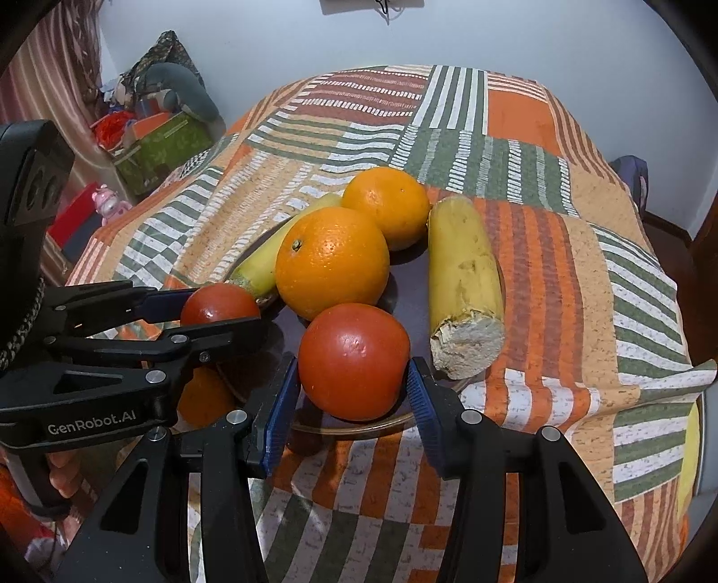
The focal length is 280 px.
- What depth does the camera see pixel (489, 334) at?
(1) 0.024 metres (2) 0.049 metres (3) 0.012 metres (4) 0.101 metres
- 4
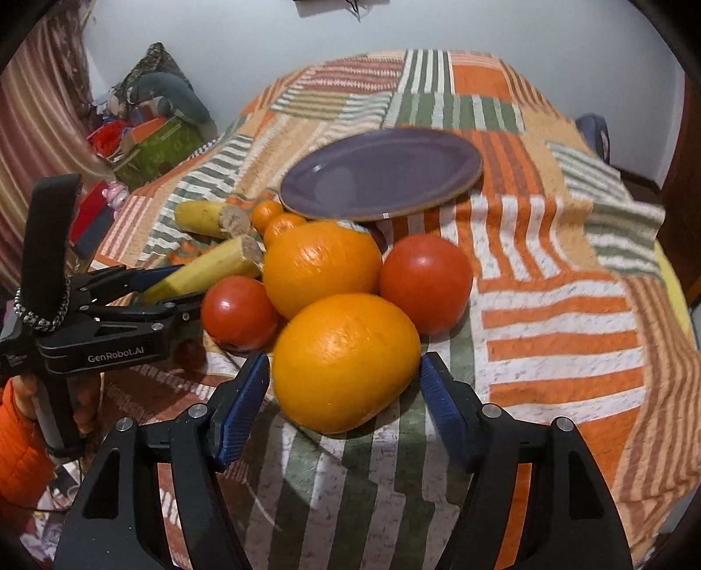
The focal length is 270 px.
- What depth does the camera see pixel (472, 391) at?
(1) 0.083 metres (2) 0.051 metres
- 1
